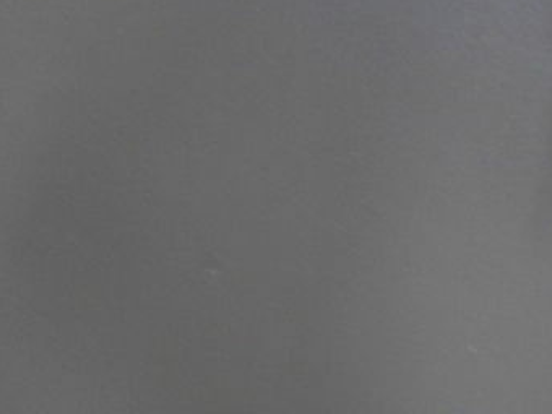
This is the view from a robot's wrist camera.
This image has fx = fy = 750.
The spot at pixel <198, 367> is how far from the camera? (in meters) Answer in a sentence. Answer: In this image, the depth of the spot at pixel <198, 367> is roughly 0.281 meters.
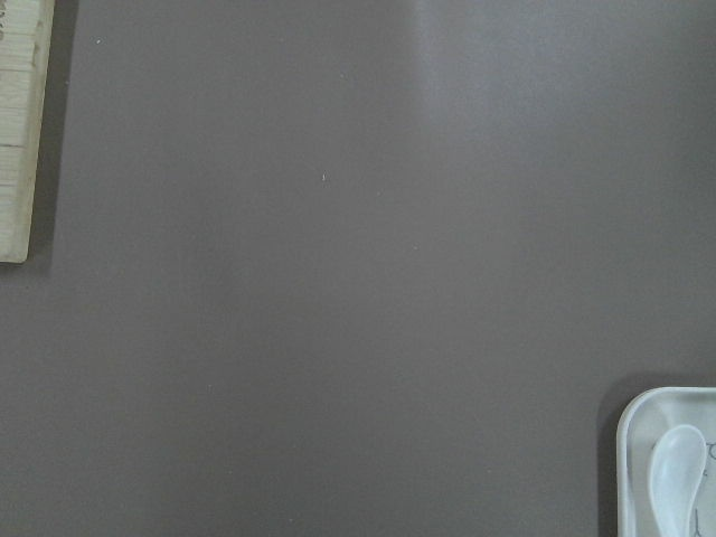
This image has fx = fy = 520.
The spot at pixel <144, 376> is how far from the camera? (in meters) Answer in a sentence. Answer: In this image, the depth of the spot at pixel <144, 376> is roughly 0.301 meters.
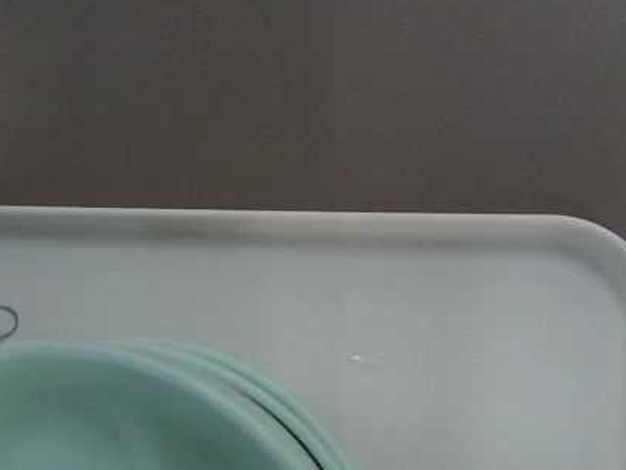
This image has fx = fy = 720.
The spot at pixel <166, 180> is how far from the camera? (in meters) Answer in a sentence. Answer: In this image, the depth of the spot at pixel <166, 180> is roughly 0.254 meters.
